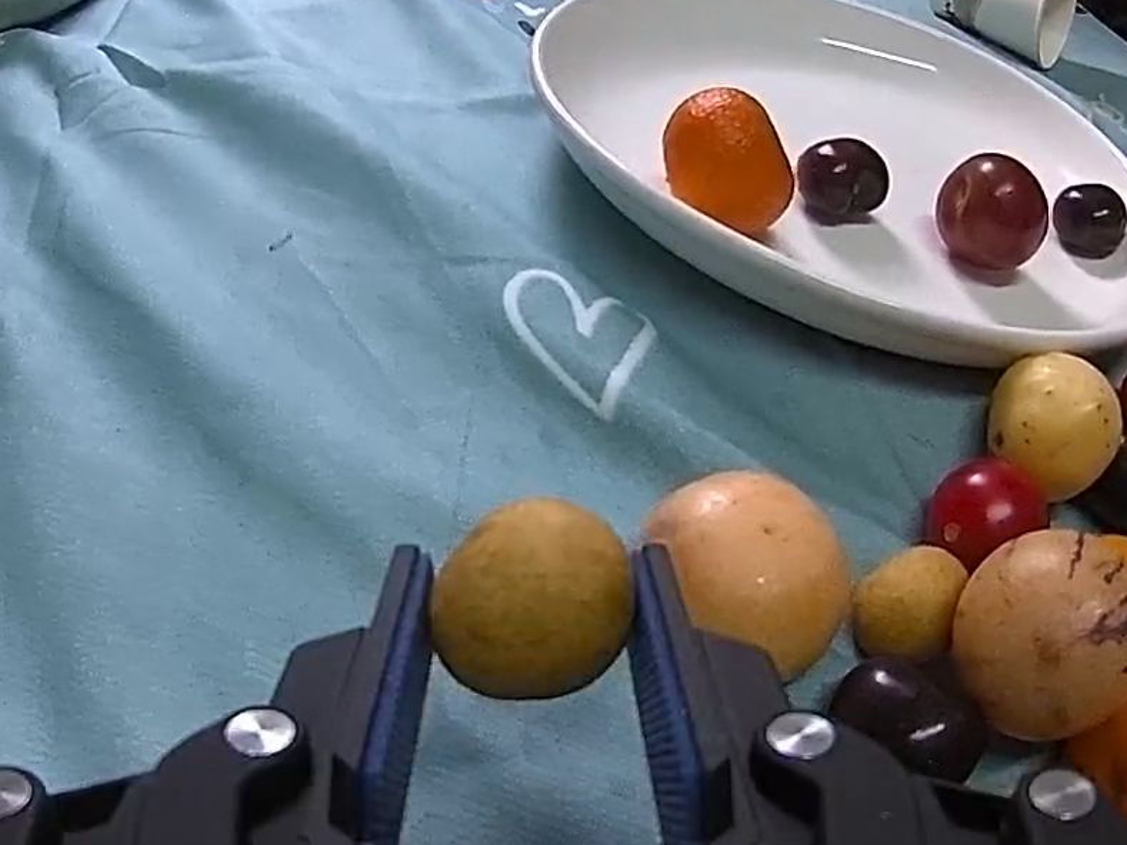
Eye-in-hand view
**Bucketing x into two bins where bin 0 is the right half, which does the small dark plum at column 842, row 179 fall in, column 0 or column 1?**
Column 0

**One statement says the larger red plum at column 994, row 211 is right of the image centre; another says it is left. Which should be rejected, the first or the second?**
The second

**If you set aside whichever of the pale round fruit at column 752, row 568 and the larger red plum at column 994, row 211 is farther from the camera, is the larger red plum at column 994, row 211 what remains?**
No

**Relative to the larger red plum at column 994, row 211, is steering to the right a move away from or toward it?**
Toward

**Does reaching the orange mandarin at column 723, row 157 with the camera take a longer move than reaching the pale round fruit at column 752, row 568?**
Yes

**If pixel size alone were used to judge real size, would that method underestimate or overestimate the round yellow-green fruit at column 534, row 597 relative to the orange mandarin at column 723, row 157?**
Overestimate

